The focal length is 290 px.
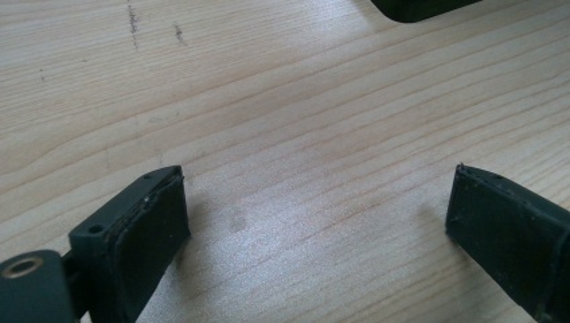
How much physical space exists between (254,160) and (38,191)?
81 millimetres

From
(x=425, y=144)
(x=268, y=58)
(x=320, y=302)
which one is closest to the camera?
(x=320, y=302)

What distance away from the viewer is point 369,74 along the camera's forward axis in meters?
0.131

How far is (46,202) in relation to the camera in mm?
106

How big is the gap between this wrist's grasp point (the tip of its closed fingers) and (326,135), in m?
0.019

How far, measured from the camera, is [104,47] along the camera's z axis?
0.142m

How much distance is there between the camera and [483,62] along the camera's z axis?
5.24 inches

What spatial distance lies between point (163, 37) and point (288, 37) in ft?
0.204

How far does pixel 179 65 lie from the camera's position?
0.445ft

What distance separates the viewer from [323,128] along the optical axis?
0.388 feet

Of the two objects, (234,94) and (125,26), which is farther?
(125,26)

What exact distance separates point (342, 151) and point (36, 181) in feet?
0.384

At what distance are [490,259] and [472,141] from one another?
0.059 m

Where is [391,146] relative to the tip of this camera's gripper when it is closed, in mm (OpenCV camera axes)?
(32, -14, 0)

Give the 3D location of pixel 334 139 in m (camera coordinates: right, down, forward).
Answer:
(0.019, -0.009, 0.116)

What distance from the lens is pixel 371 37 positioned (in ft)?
0.466

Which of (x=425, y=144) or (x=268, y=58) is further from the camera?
(x=268, y=58)

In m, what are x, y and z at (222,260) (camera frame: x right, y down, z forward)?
(-0.021, 0.032, 0.096)

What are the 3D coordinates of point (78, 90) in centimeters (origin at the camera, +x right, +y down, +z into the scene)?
(-9.3, -3.2, 13.0)

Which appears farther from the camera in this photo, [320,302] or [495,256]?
[320,302]

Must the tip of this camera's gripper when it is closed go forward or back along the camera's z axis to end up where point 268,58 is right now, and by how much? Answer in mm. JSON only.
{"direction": "forward", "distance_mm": 23}

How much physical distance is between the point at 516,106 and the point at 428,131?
0.137ft

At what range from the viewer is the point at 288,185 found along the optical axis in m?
0.107

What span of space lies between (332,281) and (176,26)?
5.51 inches

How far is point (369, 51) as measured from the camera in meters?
0.137

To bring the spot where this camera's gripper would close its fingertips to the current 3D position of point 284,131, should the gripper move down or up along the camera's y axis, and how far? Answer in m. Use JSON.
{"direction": "up", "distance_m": 0.020}

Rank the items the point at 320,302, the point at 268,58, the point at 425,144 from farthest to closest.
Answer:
the point at 268,58, the point at 425,144, the point at 320,302
